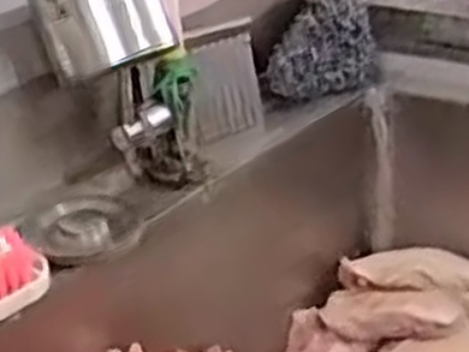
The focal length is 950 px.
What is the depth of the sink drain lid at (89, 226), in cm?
67.8
